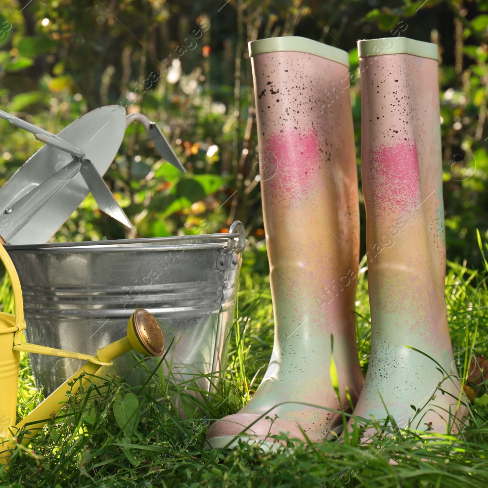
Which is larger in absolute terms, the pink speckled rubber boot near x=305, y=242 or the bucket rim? the pink speckled rubber boot
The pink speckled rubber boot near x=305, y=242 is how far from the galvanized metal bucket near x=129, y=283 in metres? approximately 0.169m
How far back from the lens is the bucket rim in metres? approximately 0.836m
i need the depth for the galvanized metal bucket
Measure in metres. approximately 0.855m
